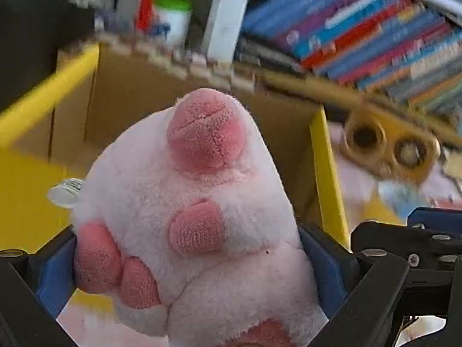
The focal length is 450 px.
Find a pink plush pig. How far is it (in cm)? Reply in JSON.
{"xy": [194, 225], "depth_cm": 11.0}
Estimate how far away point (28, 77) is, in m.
0.56
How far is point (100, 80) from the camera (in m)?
0.46
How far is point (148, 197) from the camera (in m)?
0.12
